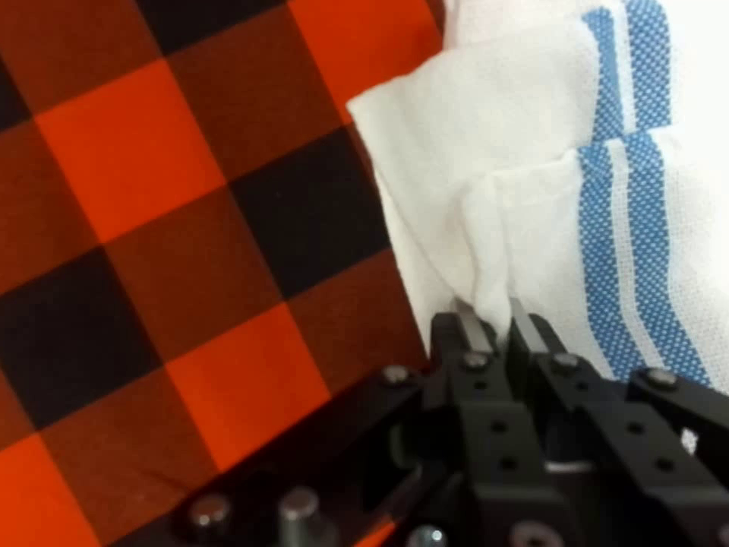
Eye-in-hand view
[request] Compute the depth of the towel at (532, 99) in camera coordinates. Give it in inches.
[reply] 5.5 in
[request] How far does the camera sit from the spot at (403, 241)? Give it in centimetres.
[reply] 16.4 cm
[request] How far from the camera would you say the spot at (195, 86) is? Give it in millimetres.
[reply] 167 mm
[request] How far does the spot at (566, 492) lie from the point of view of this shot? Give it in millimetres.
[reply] 90 mm
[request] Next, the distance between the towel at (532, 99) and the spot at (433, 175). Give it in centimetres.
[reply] 3.1 cm
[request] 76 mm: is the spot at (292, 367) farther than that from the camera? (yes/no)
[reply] Yes
